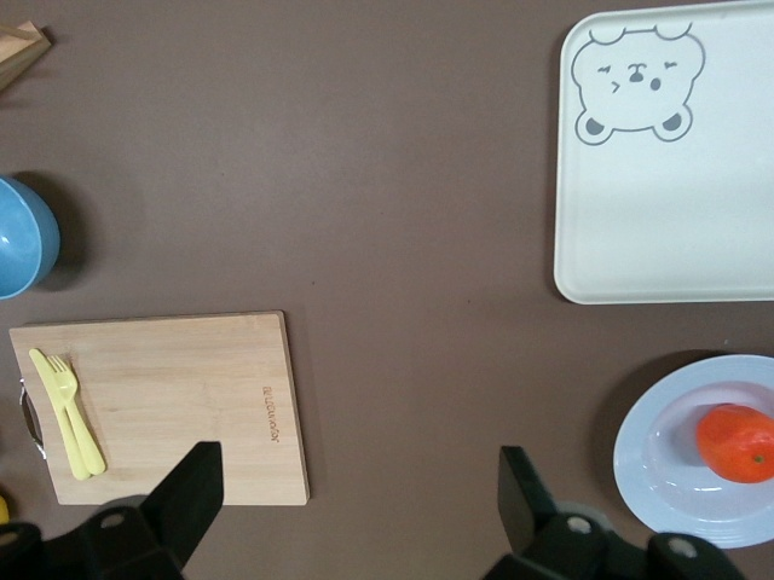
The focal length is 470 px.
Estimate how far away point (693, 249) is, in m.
0.457
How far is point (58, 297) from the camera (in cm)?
54.2
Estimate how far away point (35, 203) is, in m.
0.474
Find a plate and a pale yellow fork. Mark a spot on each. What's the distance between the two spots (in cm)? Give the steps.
Plate: pixel (668, 486), depth ≈ 50.3 cm
Pale yellow fork: pixel (63, 373), depth ≈ 54.4 cm
Offset across the image ≈ 69.3 cm
Depth offset = 54.4 − 50.3 = 4.1 cm
Distance = √(offset across the image² + depth offset²) = √(69.3² + 4.1²) = 69.4 cm
